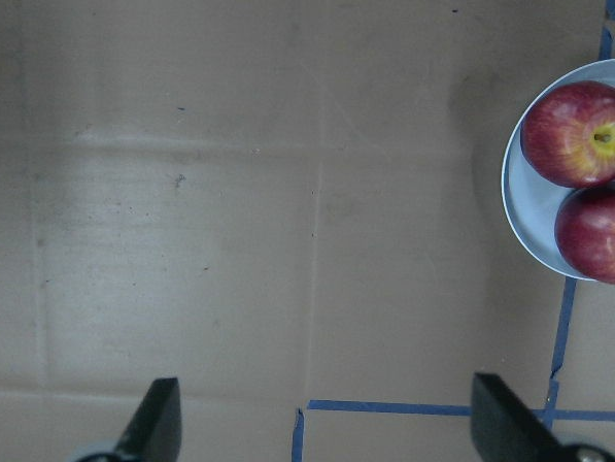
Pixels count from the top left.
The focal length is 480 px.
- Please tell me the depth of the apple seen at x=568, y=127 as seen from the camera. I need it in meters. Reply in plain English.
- It's 0.34 m away.
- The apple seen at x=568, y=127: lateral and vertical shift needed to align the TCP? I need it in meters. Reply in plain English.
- 0.19 m right and 0.10 m up, roughly.
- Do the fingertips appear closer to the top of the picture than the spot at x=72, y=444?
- Yes.
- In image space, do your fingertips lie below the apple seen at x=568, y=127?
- Yes.
